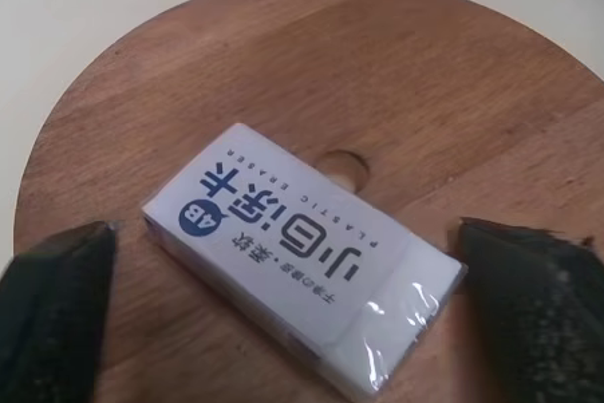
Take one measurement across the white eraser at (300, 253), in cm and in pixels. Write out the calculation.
Real size ≈ 5.2 cm
Edge pixels: (185, 168), (417, 341)
Apparent size = √((417 − 185)² + (341 − 168)²) = 289 px
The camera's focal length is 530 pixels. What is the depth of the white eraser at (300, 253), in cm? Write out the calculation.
Depth = focal length × real size / apparent size = 530 × 5.2 / 289 = 9.5 cm
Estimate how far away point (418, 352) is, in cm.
9.6
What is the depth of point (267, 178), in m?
0.101
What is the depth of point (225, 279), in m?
0.092
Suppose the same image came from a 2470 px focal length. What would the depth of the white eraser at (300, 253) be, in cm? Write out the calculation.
Depth = focal length × real size / apparent size = 2470 × 5.2 / 289 = 44.4 cm
